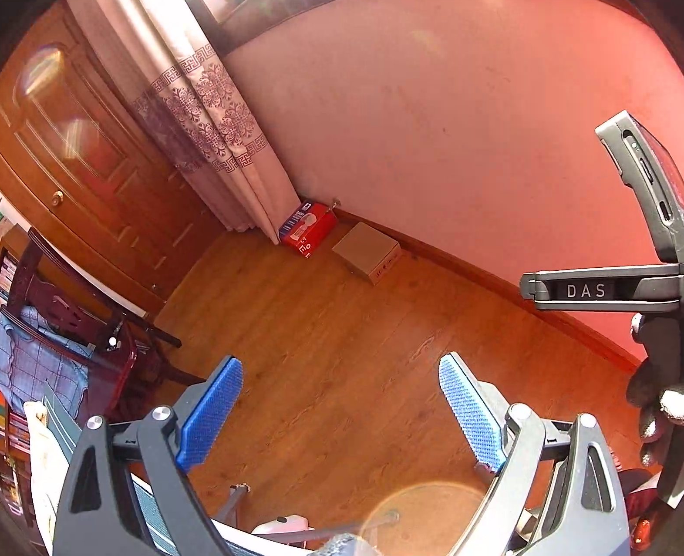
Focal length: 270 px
camera-to-point column 214, row 346 distance (mm) = 1042
the wooden floor at column 321, row 322 camera distance (mm) = 935
the cardboard box at column 367, row 252 vs the curtain at column 204, row 117 nearer camera = curtain
camera range gap the red box at column 306, row 228 over point column 325, row 451 (mm) = 400
point column 516, row 207 depth value (mm) = 495
point column 438, row 256 camera distance (mm) = 872
point column 443, row 89 camera depth (mm) = 383
